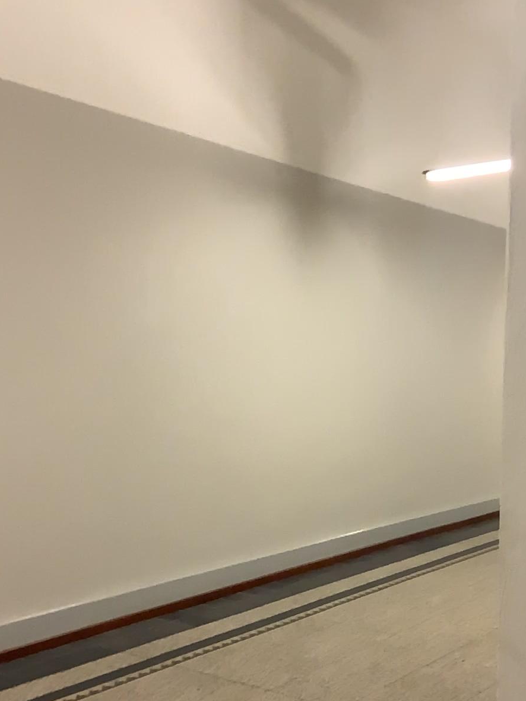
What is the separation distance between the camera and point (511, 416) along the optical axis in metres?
1.53

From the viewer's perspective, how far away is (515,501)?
1.50 meters

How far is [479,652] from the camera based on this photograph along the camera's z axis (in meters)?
4.86

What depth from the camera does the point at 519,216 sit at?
1.54 metres

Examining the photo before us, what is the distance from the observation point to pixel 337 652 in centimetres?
489

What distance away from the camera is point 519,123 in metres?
1.55
